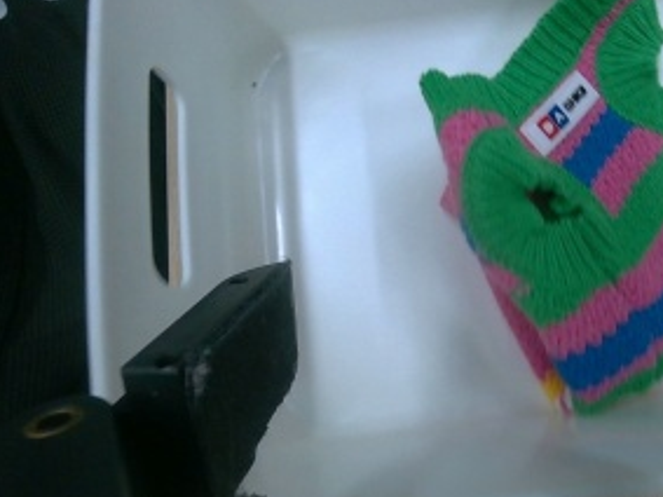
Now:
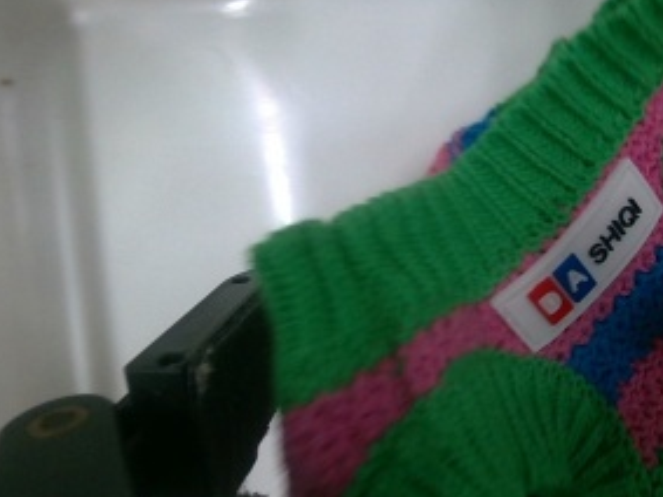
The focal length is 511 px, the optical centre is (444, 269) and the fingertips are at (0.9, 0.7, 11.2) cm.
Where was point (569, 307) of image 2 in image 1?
[557, 131]
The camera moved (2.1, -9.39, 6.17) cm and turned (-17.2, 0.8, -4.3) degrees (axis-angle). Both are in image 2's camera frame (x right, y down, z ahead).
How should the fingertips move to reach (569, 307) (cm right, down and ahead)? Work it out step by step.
Same point in image 1: (557, 131)
Lens distortion: small
Corrected for the turn = (557, 131) rotated by (17.2, -0.8, 4.3) degrees = (582, -43)
Parallax in y = -43 - 307 = -350 px
Pixels from centre = -43 - 269 = -312 px
Depth = (focal length × move down - pixels from centre × move ahead) / parallax = (511 × (-9.39) - (-312) × 6.17) / (-350) = (-4798.29 - (-1925.04)) / (-350) = -2873.25 / (-350) = 8.2 cm
Right of the camera = (x - centre x) × depth / focal length = (569 - 444) × 8.2 / 511 = 2.0 cm
Down from the camera = (y - centre y) × depth / focal length = (307 - 269) × 8.2 / 511 = 0.6 cm
From the fingertips = (right, down, depth) - fingertips = (2.0, 0.6, 8.2) - (0.9, 0.7, 11.2) = (1.1, -0.1, -3.0) cm
If I closed now, would that point be between the fingertips? maybe
